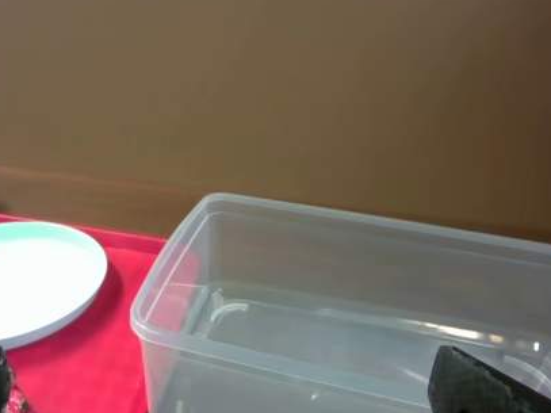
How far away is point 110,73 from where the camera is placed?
1.833 ft

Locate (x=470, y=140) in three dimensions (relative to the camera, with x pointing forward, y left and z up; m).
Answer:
(0.559, -0.231, 0.080)

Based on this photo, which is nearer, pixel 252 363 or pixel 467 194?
pixel 252 363

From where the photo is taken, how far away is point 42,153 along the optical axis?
2.015ft

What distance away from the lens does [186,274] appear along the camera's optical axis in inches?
12.38

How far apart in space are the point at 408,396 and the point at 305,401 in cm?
5.1

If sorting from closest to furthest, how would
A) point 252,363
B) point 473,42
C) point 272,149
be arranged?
point 252,363 < point 473,42 < point 272,149

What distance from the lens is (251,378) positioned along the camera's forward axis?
222mm

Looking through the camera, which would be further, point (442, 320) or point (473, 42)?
point (473, 42)

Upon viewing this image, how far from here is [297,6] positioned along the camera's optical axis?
1.675ft

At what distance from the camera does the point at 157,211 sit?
55.1 cm

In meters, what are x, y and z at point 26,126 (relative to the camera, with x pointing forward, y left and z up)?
(0.598, 0.363, 0.117)

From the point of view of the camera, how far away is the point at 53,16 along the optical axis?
0.534 m

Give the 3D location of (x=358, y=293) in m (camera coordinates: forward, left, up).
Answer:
(0.389, -0.069, -0.074)

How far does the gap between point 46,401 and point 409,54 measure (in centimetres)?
49.6

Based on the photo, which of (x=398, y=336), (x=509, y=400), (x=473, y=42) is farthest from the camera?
(x=473, y=42)

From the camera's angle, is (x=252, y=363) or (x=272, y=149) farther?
(x=272, y=149)

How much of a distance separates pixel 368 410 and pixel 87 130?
0.531 meters

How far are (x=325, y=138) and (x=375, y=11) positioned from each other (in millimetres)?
155

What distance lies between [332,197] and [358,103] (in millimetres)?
127

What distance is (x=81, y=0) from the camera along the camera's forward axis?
52.3 cm

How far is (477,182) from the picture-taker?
57.9 centimetres

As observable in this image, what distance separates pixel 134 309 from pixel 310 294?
0.202 metres
